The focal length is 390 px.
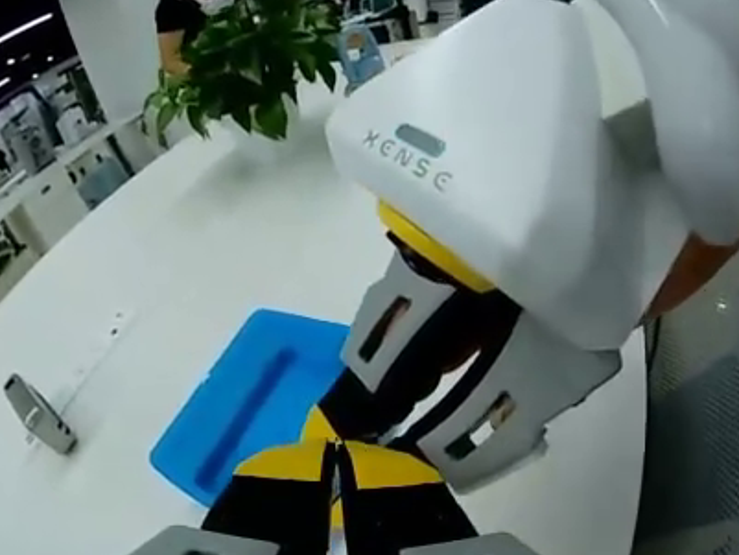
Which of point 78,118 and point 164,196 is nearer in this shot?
point 164,196

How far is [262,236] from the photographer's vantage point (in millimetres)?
518

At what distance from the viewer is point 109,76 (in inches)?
90.74

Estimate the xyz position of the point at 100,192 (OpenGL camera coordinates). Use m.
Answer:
(-2.250, 0.682, -2.639)

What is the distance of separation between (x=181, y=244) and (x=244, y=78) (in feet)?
0.950

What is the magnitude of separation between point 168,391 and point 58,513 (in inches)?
7.74

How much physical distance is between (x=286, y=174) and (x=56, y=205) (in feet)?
7.054

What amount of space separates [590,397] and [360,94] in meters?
0.282

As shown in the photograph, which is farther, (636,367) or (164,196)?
(164,196)

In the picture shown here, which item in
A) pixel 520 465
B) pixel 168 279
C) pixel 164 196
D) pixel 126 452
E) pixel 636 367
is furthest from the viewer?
pixel 164 196

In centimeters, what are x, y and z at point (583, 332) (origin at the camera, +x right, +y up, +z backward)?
(3.6, -1.0, -5.8)

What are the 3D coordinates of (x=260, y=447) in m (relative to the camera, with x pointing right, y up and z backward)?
(-0.085, -0.138, -0.284)

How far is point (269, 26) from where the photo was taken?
0.531 metres

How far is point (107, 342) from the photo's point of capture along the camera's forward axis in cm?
42.6

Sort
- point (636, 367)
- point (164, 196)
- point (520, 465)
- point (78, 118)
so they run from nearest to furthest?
point (520, 465) → point (636, 367) → point (164, 196) → point (78, 118)

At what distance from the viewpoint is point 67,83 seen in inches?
129.01

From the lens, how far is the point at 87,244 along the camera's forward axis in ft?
2.223

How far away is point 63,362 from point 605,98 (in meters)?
0.606

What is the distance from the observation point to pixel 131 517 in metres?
0.245

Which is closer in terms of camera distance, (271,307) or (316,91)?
(271,307)

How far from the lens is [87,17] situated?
1.924 meters

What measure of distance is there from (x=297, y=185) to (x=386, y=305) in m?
0.515

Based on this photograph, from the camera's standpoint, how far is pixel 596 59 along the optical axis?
0.045 m
